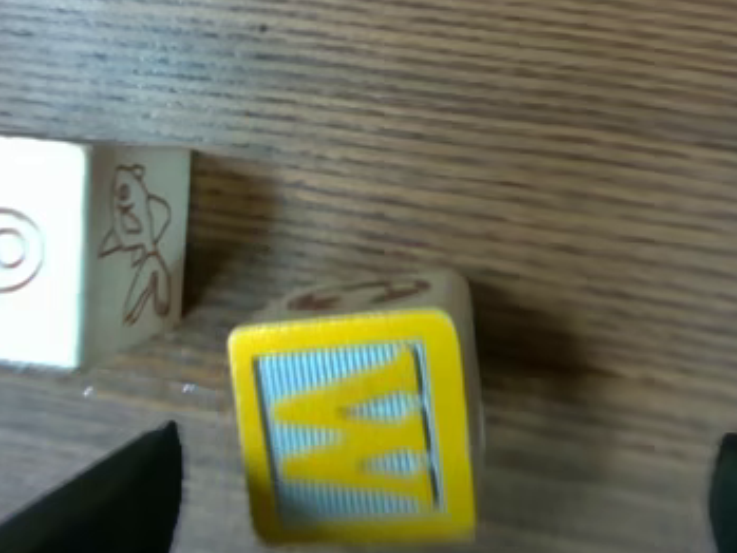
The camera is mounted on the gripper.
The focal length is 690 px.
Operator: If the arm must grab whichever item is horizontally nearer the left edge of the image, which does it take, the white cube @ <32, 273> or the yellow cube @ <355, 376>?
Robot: The white cube.
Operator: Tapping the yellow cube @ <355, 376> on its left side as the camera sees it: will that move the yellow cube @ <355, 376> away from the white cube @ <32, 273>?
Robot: Yes.
